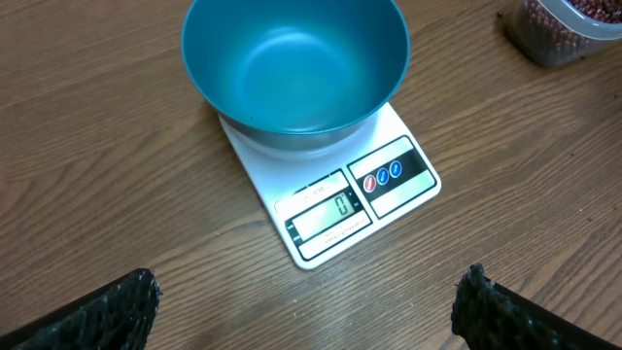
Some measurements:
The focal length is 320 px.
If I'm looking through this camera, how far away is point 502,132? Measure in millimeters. Approximately 329 mm.
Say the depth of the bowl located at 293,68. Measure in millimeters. Close to 293 mm.
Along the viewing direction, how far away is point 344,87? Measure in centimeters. Point 344,87 sits about 28.9 cm away.
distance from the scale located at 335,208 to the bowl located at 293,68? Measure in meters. Around 0.135 m, point to point.
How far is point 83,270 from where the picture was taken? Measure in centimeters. 25.8 cm, roughly.
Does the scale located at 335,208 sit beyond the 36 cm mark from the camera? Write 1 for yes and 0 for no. 0
